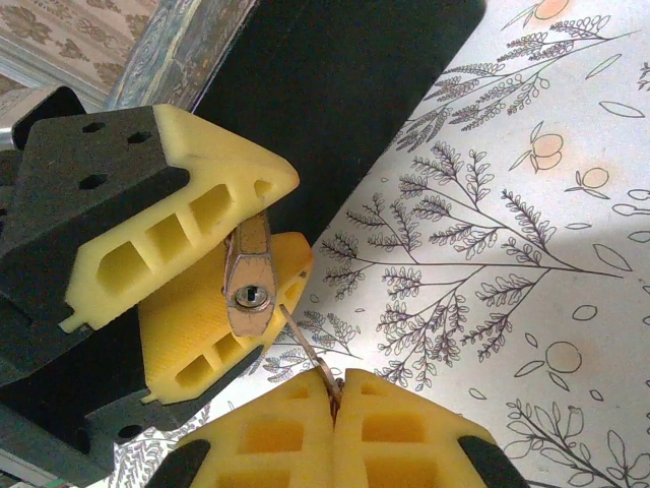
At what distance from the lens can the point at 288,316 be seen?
0.130 meters

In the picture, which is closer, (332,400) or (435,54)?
(332,400)

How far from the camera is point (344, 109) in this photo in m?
0.165

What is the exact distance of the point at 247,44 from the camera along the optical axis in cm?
13.1

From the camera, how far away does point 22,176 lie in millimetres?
84

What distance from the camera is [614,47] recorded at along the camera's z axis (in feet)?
0.421

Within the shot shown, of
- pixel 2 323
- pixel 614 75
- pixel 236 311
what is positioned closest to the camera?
pixel 2 323

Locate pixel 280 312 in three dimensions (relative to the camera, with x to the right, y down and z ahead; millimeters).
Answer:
(-15, 23, 131)

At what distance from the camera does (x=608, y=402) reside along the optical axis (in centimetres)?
10.1

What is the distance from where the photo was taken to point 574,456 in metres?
0.102

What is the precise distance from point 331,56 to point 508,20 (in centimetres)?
7.7

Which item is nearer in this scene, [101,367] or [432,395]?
[101,367]

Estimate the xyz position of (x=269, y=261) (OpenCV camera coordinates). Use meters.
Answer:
(-0.014, 0.004, 0.092)

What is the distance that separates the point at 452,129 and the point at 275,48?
0.078m

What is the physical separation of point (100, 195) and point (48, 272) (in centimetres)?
1.7

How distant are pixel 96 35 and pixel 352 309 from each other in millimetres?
685

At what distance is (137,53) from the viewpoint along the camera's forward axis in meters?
0.243
